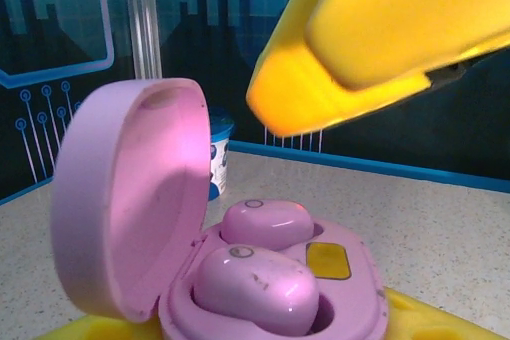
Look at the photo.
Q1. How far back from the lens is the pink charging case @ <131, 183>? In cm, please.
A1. 7.0

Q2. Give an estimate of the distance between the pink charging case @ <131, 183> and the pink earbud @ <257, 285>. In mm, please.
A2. 29

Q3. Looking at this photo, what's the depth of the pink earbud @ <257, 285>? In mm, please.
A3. 59

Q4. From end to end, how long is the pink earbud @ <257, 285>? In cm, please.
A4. 2.0

